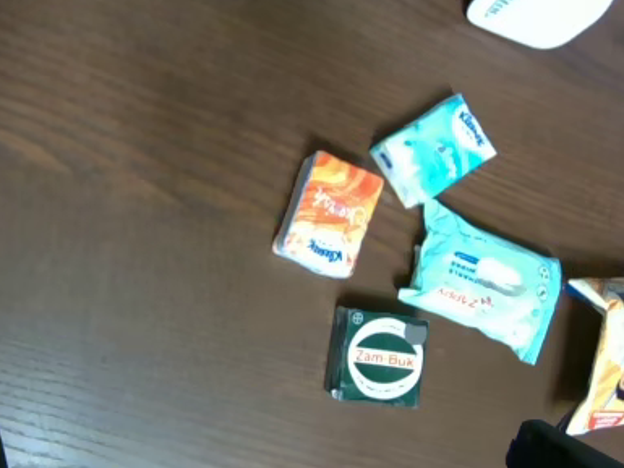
**Question:** Could you tell me how long the small teal pack @ 427,157 is in the real world, in m?
**Answer:** 0.076

